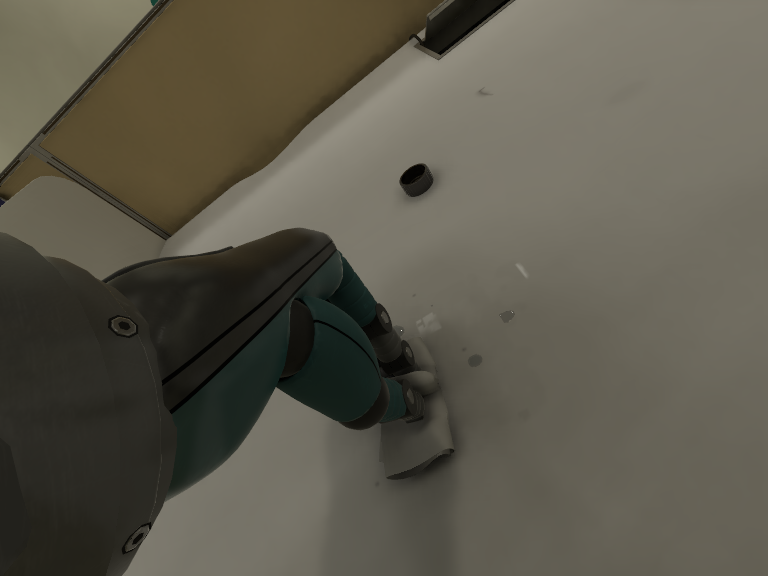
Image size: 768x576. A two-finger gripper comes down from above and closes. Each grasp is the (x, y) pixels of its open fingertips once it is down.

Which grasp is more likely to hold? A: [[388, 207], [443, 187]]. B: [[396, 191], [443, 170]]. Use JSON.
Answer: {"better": "B", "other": "slips"}

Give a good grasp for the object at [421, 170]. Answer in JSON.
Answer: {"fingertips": [[395, 199], [443, 167]]}

